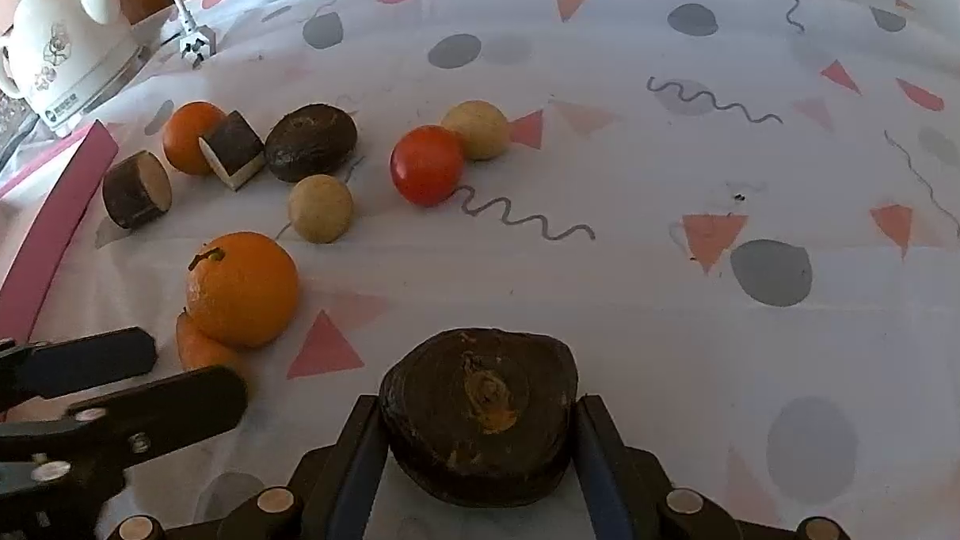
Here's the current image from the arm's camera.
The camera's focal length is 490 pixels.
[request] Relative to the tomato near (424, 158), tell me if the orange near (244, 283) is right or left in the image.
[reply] left
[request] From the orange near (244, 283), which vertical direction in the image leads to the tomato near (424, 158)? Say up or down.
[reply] up
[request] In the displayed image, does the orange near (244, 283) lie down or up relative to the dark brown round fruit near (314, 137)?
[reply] down
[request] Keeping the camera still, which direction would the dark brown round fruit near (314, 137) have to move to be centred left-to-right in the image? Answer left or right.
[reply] right
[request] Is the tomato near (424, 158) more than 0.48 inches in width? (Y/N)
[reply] Y
